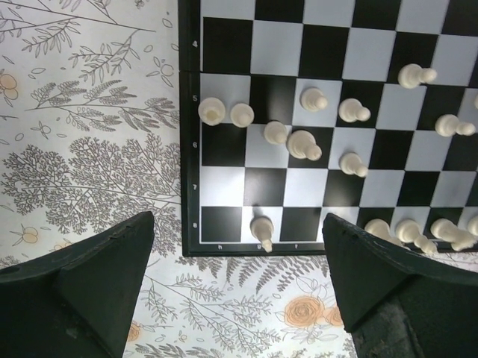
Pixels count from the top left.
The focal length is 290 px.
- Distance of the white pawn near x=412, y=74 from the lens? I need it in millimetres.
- 193 millimetres.
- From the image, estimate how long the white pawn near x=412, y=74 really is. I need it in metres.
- 0.022 metres.
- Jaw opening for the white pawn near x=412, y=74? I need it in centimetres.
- 1.5 centimetres.
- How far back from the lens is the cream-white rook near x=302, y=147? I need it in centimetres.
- 19.3 centimetres.
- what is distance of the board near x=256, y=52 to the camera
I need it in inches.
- 7.4 inches.
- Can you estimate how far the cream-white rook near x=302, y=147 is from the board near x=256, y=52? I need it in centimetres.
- 6.8 centimetres.
